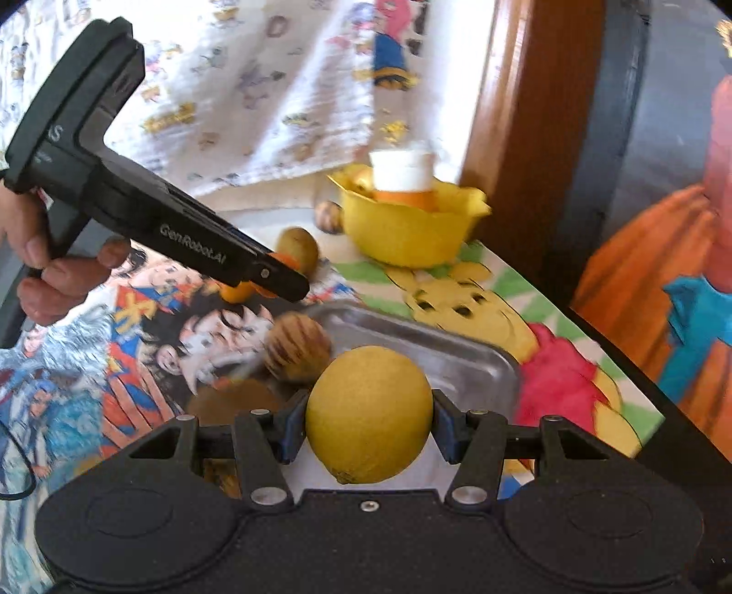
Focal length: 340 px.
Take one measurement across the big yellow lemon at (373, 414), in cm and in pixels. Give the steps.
Actual size ~ 4.4 cm
Endpoints: (306, 414), (432, 414)
Size in the image = 432 - 306 = 126 px
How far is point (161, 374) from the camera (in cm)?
24.5
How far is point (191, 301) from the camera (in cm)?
32.9
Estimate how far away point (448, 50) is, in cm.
43.6
